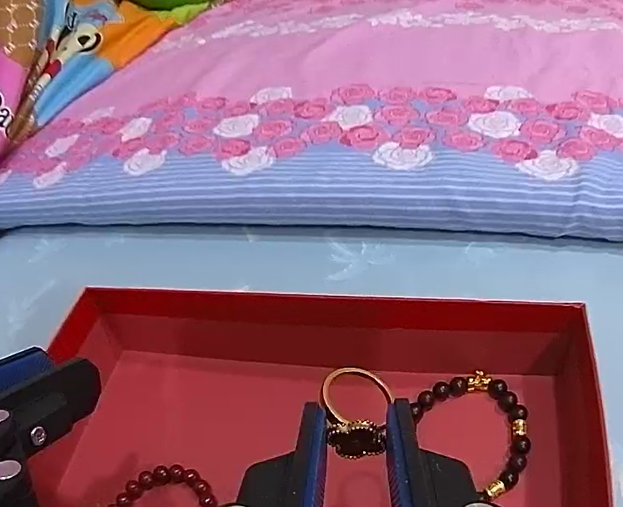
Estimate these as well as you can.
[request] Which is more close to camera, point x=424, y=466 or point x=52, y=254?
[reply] point x=424, y=466
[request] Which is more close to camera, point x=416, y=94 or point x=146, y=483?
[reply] point x=146, y=483
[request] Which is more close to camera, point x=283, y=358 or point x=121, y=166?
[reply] point x=283, y=358
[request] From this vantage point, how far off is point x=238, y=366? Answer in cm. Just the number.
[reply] 25.2
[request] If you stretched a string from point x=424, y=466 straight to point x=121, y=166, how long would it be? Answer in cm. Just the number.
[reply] 36.1
